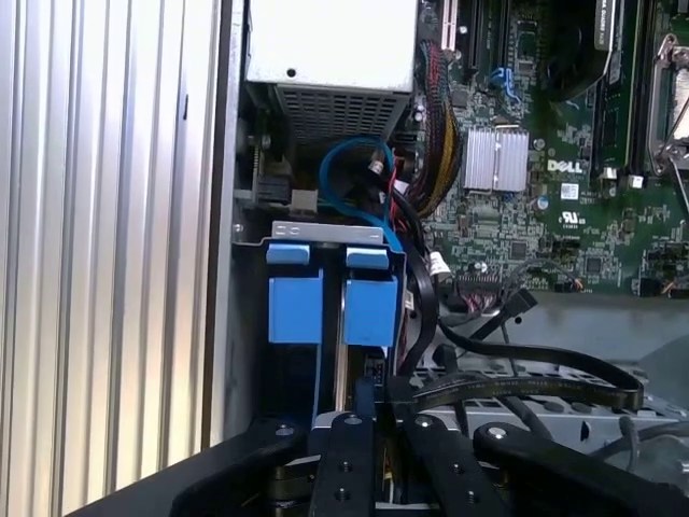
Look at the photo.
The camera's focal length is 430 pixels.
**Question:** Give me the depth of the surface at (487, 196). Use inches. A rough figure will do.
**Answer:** 12

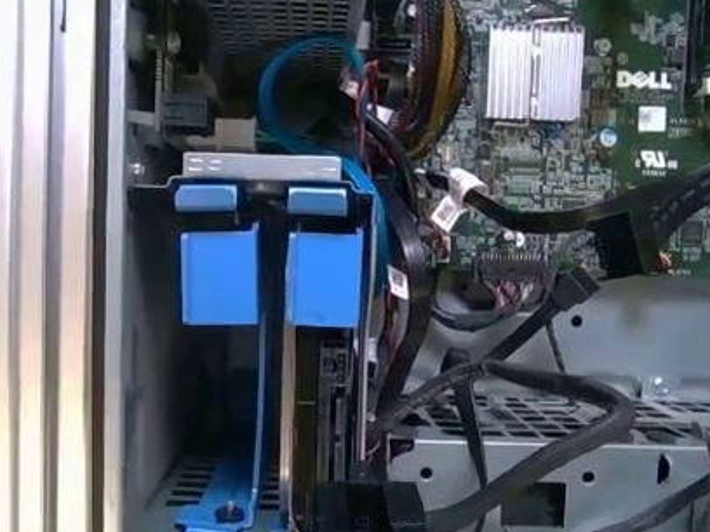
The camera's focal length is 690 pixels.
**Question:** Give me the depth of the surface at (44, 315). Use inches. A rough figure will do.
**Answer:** 13

